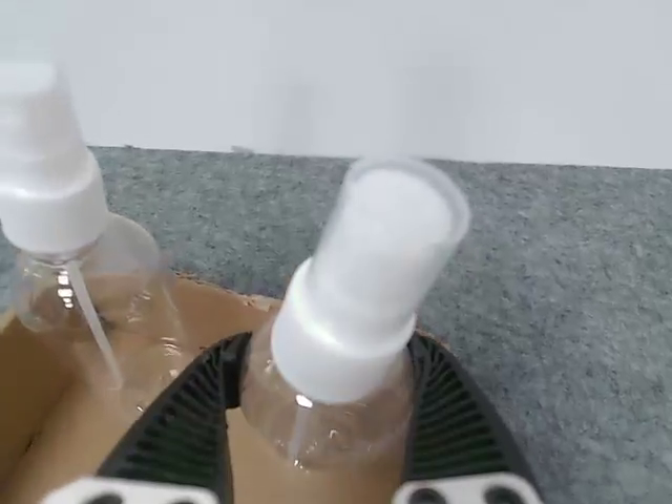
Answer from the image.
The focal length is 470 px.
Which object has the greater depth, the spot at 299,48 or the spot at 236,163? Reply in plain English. The spot at 236,163, by depth.
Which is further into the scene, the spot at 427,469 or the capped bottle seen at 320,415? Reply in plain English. the capped bottle seen at 320,415
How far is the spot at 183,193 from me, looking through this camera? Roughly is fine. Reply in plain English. 347 millimetres.
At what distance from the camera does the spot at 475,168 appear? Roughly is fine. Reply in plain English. 360 millimetres.
